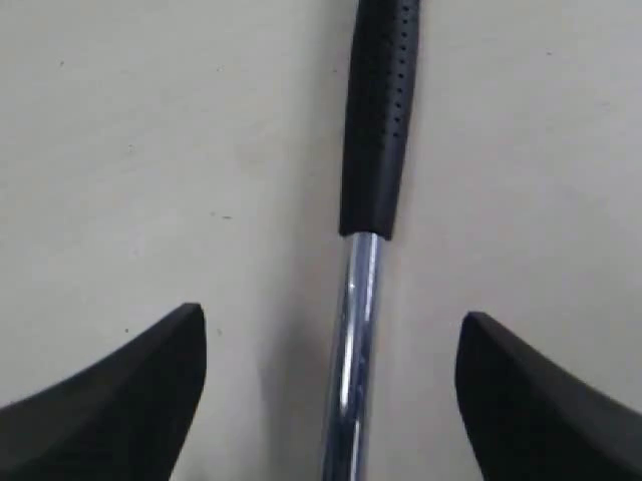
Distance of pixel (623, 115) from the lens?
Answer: roughly 16.7 cm
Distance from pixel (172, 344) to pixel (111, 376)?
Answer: roughly 1.6 cm
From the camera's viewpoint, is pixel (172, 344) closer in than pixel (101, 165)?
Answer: yep
